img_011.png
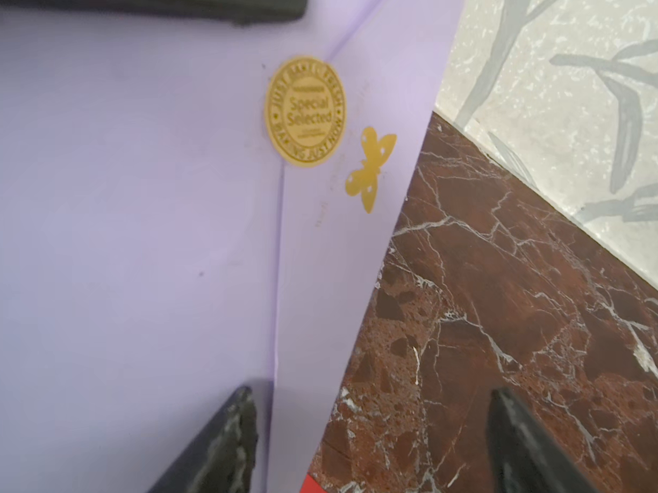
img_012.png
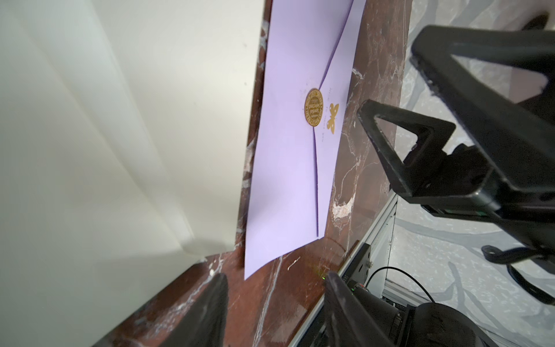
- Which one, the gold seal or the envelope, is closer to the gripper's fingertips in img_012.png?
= gold seal
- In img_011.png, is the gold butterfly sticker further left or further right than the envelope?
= right
